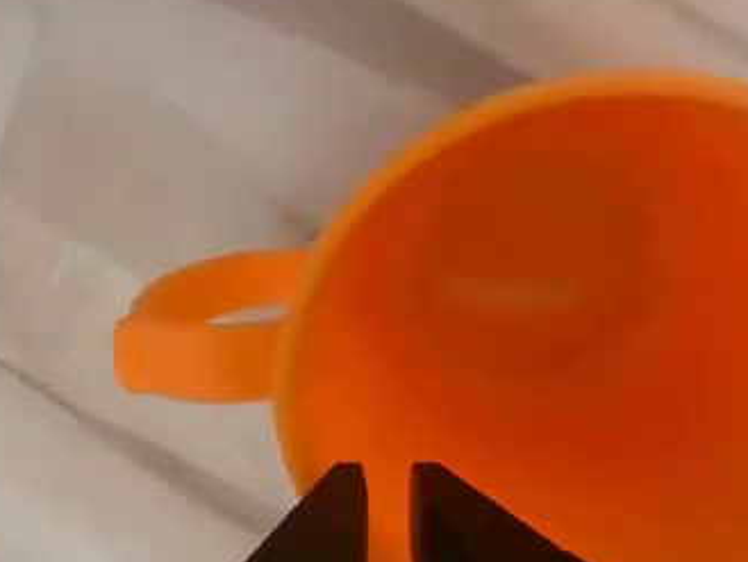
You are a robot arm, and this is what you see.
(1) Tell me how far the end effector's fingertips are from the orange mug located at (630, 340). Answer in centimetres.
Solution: 9.1 cm.
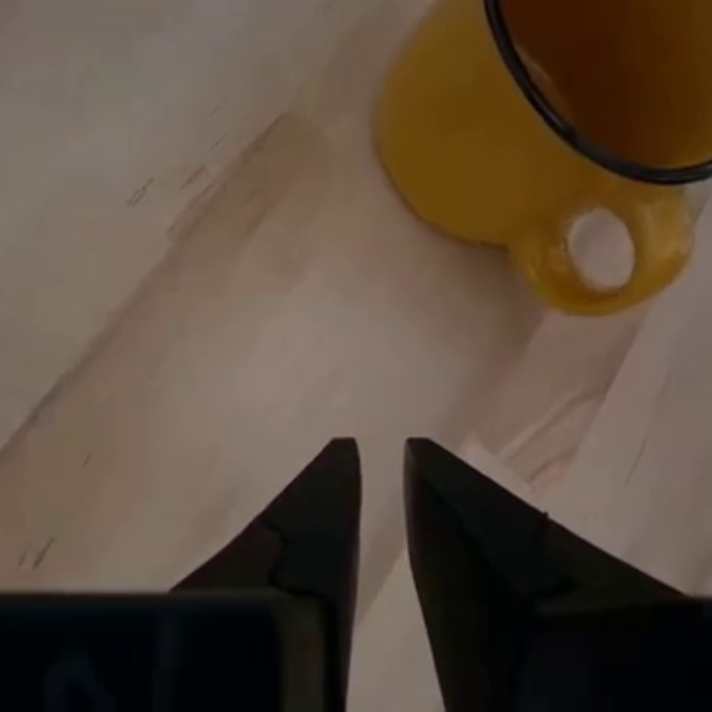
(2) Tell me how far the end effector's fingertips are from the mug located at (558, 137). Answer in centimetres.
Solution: 12.4 cm.
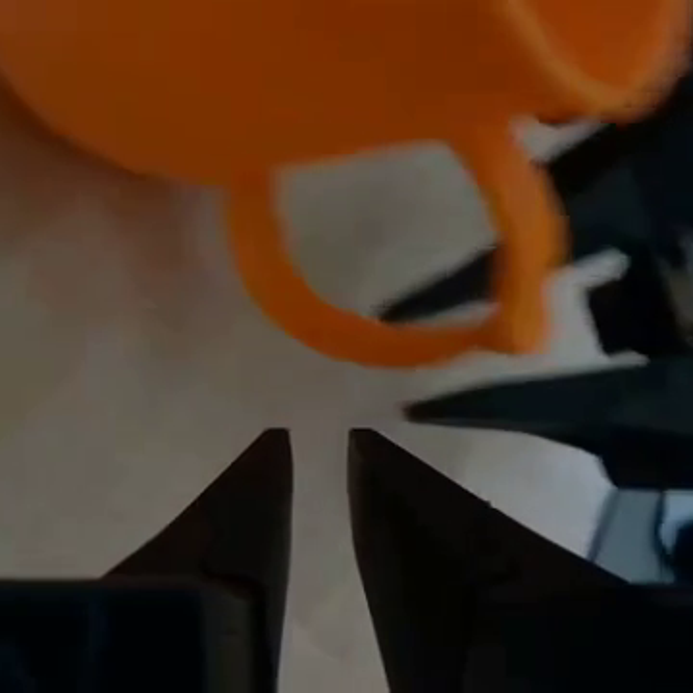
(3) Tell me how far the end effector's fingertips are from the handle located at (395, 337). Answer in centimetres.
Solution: 2.6 cm.
